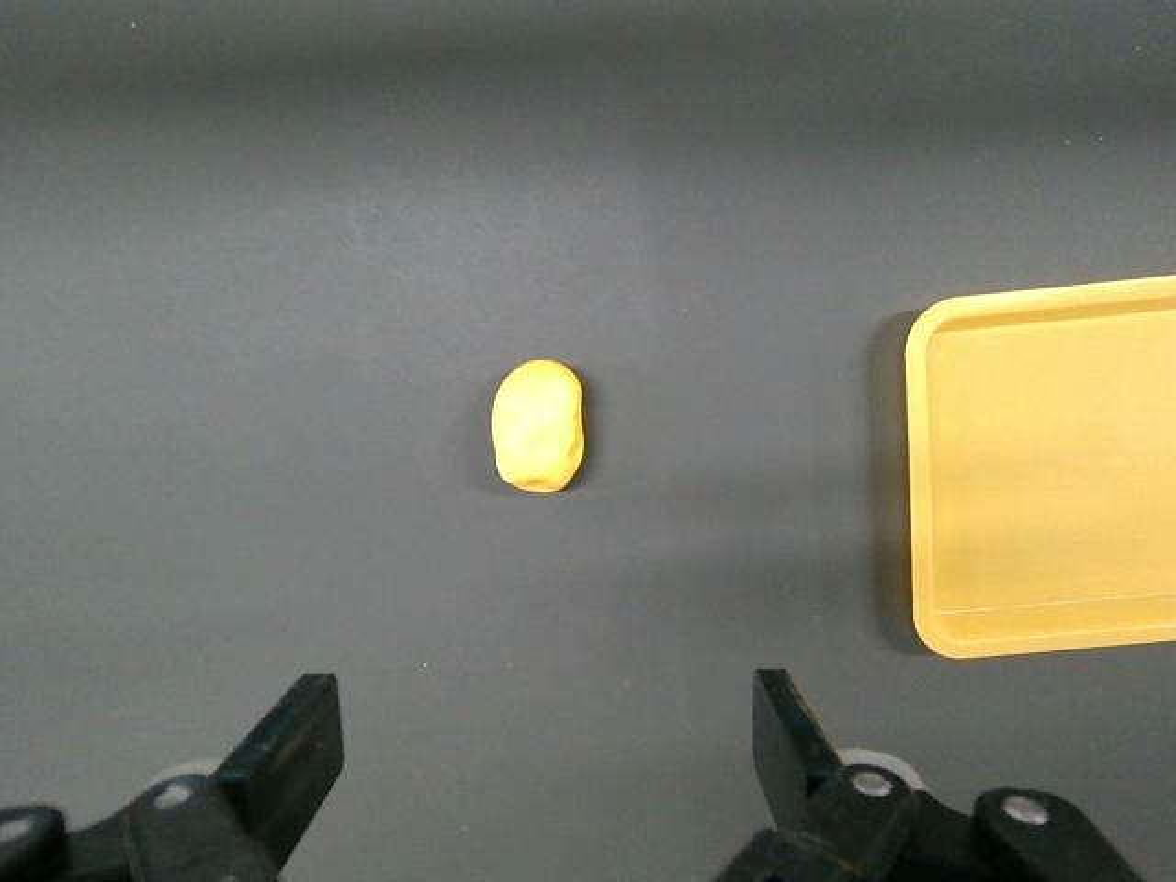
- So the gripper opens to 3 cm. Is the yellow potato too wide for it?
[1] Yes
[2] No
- 1
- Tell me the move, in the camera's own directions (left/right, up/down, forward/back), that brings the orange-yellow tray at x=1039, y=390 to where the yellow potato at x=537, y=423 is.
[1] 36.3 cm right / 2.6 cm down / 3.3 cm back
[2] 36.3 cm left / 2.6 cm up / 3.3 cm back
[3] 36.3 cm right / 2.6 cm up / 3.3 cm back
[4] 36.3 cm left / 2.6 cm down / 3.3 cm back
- 4
